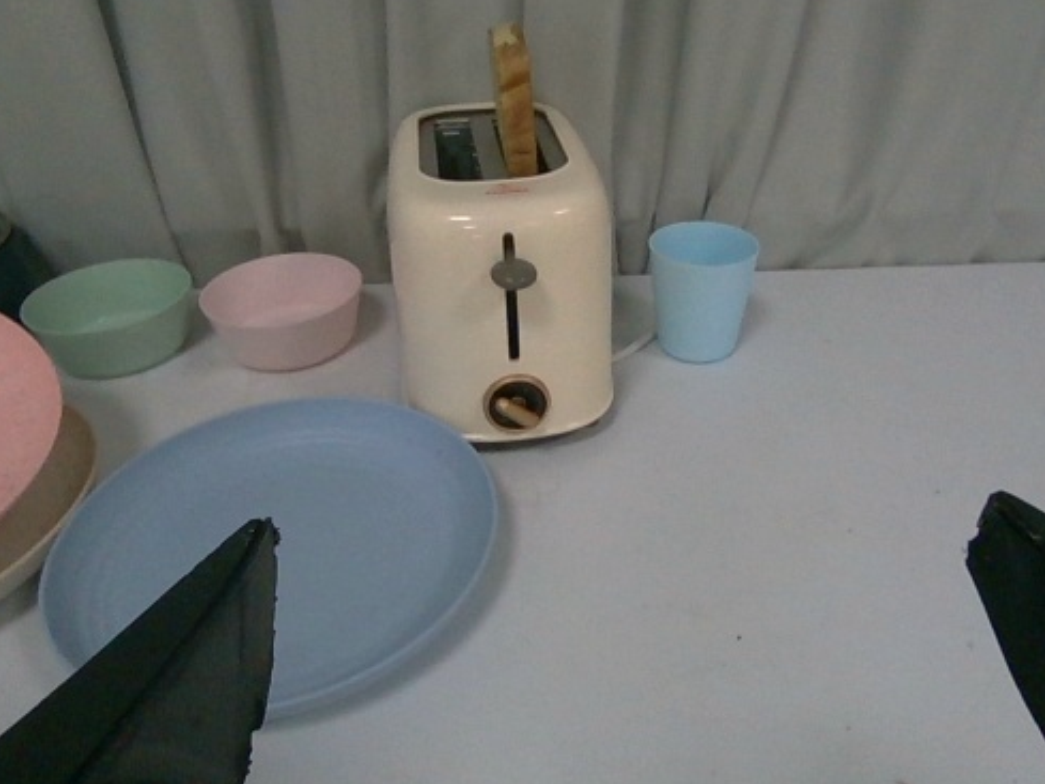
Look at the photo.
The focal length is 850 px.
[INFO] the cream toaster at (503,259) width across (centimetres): 12.7
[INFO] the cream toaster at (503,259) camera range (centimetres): 46.6
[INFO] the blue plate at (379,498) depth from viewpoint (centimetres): 49.2
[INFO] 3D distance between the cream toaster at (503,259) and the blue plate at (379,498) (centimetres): 15.6
